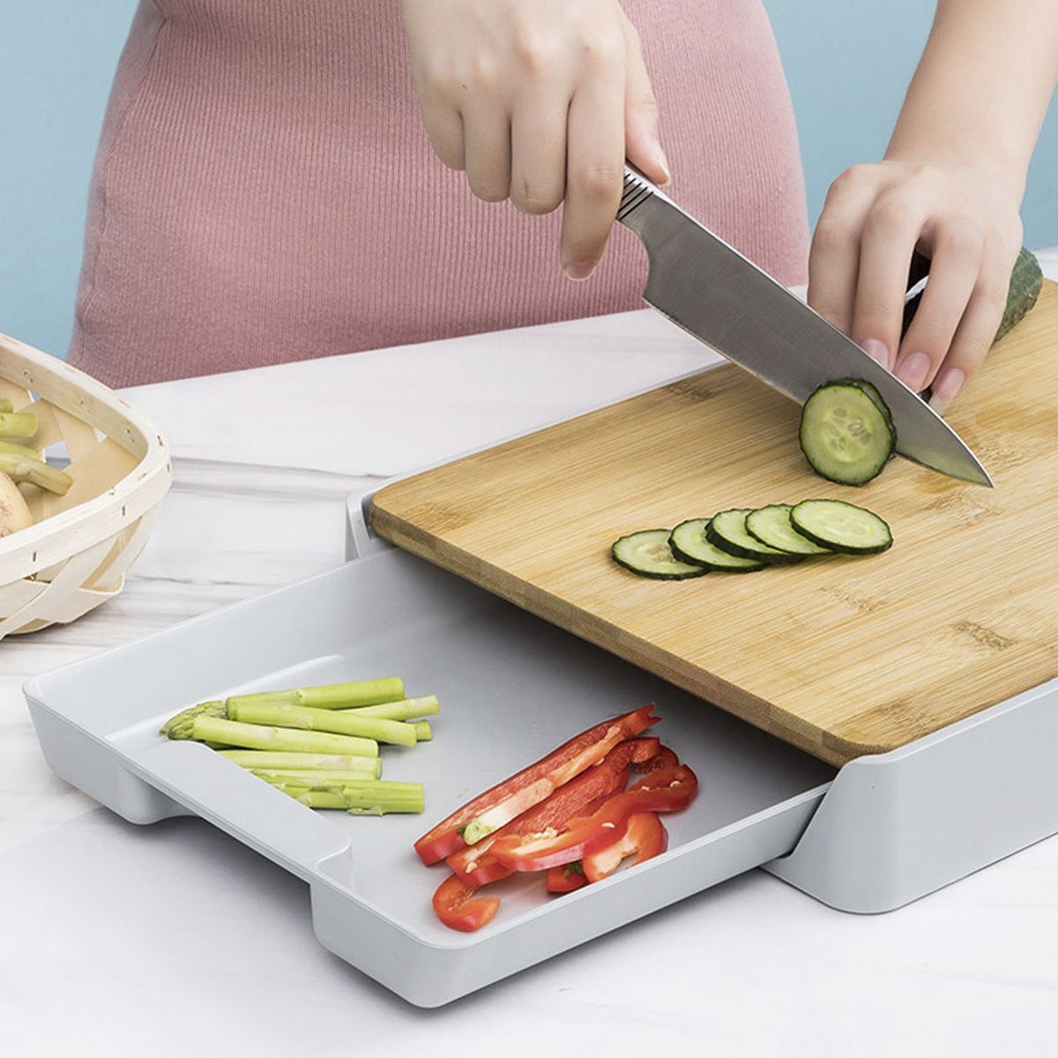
What distance separates the knife from the camera (inches)?

45.3 inches

Range to the red bell pepper slice at (529,784) (inches)?

37.3 inches

Of the spot at (184,209) and the plastic tray, which one is farther from the camera?

the spot at (184,209)

